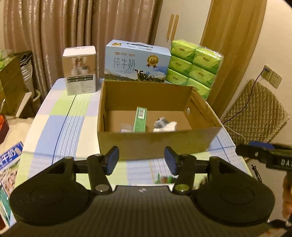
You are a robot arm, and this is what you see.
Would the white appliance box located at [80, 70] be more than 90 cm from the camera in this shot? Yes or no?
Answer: no
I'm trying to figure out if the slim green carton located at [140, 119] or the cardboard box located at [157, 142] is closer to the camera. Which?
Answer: cardboard box
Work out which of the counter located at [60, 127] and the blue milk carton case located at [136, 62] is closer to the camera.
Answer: counter
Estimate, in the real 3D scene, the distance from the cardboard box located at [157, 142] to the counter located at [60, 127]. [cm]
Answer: 32.3
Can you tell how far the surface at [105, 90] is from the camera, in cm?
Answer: 43.2
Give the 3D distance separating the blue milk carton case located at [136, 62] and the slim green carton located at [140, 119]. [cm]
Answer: 28.1
